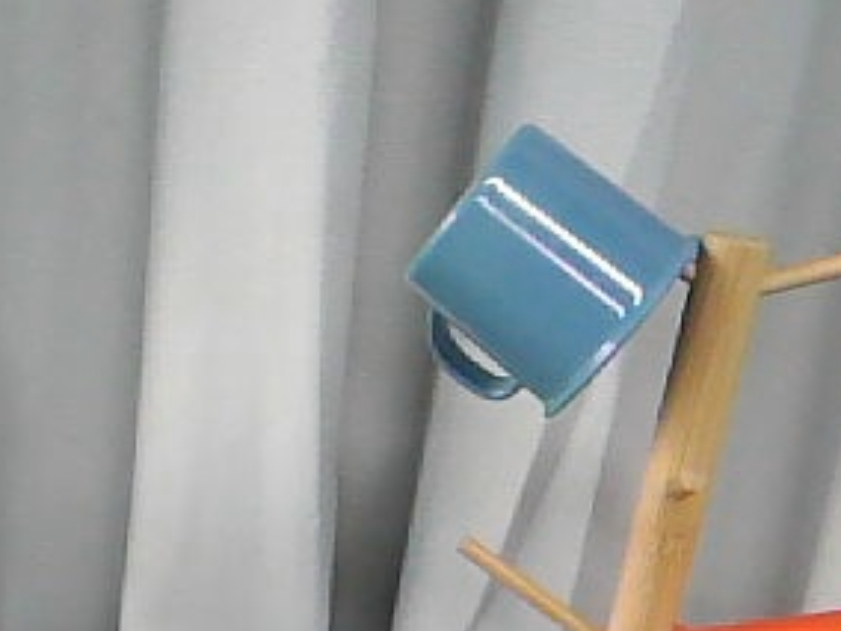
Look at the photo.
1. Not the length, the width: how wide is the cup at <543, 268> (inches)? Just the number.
2.6
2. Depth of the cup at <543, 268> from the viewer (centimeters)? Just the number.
44.3
